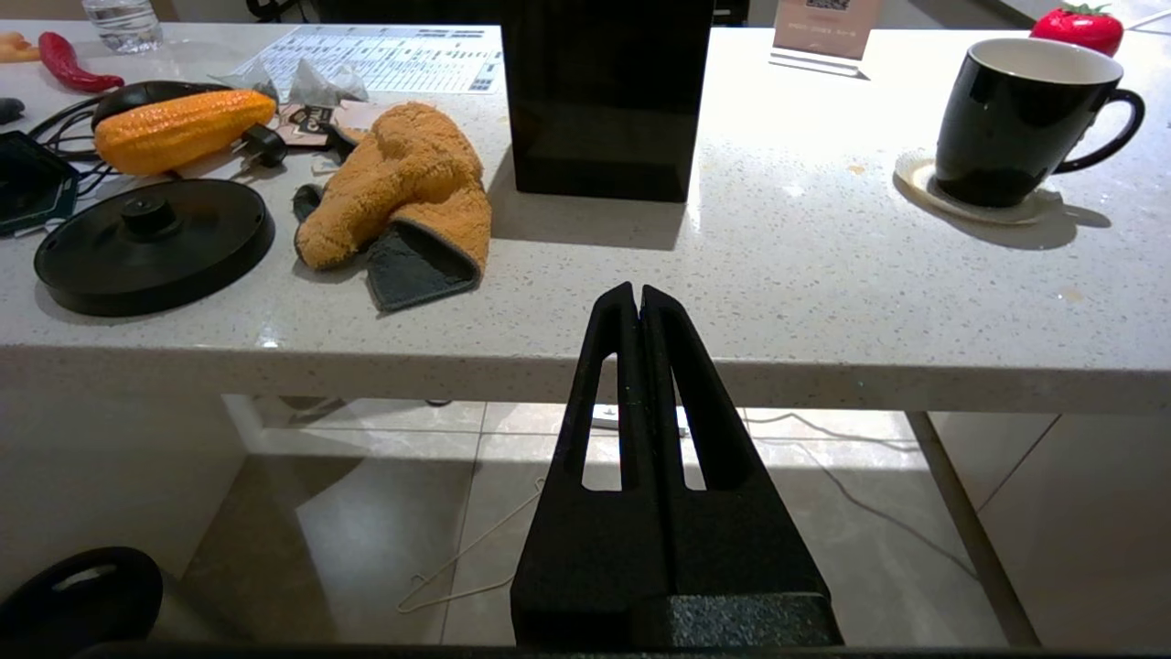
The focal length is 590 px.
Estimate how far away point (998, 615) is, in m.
1.077
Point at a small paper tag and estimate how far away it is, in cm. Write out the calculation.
Position in the image: (823, 26)
Opposite edges: (775, 30), (871, 30)
Size in the image = 871 - 775 = 96 px
Physical size ≈ 10.3 cm
Distance from the camera = focal length × physical size / size in the image = 590 × 10.3 / 96 = 63.3 cm
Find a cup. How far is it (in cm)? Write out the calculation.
Position in the image: (1035, 88)
Opposite edges: (1026, 196), (1060, 42)
Size in the image = √((1060 - 1026)² + (196 - 42)²) = 158 px
Physical size ≈ 11.1 cm
Distance from the camera = focal length × physical size / size in the image = 590 × 11.1 / 158 = 41.4 cm
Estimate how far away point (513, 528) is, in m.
1.223
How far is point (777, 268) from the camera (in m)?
0.393
